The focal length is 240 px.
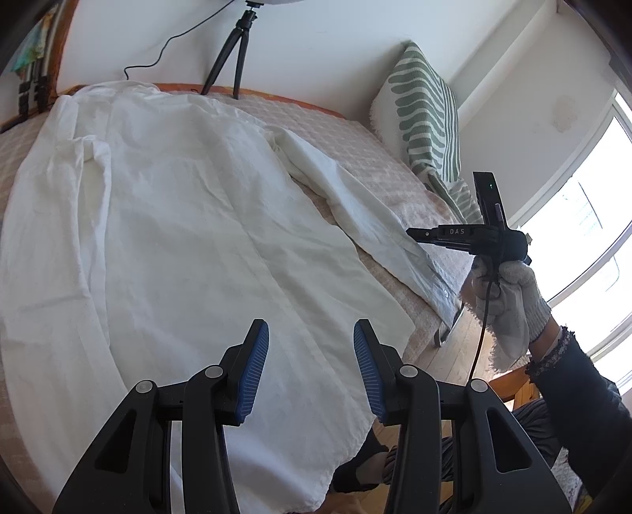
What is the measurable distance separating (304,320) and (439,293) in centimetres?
22.3

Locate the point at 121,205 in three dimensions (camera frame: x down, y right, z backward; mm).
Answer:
(-45, -155, -149)

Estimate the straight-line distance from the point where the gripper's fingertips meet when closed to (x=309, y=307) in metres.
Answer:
0.057

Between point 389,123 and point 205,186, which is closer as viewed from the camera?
point 205,186

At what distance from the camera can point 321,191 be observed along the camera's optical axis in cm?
28.3

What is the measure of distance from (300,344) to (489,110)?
160.8 cm

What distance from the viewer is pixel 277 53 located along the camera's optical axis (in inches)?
17.47

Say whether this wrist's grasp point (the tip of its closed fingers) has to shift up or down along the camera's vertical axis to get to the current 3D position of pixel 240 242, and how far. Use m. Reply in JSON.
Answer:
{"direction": "up", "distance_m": 0.049}

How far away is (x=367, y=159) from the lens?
20.28 inches

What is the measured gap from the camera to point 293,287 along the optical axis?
7.50 inches

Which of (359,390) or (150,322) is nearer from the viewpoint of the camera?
(150,322)

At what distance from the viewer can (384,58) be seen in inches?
23.07

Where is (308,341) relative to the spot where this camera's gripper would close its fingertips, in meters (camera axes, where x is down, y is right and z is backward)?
(0.024, -0.002, -0.040)

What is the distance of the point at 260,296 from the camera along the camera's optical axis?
0.174m

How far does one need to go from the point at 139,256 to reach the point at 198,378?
0.387 ft

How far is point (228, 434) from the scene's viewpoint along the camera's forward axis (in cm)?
10.1

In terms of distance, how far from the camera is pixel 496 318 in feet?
0.811

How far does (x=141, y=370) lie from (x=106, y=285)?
0.063 metres

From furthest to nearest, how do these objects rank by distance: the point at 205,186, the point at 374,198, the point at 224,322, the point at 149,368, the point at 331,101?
the point at 331,101, the point at 374,198, the point at 205,186, the point at 224,322, the point at 149,368

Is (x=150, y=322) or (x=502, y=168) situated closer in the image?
(x=150, y=322)

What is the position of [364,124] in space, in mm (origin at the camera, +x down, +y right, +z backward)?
(-537, 209, -837)

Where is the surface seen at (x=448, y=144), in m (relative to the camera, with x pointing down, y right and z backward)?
(-0.510, 0.605, -0.861)

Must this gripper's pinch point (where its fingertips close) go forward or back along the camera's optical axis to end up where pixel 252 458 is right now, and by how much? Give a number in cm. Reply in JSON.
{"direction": "back", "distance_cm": 3.3}

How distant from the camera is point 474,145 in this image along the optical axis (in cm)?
108.9

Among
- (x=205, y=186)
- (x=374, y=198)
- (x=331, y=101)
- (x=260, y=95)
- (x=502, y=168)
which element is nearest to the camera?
(x=205, y=186)

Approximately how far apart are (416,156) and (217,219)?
71.7 cm

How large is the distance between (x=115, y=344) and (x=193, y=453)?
104mm
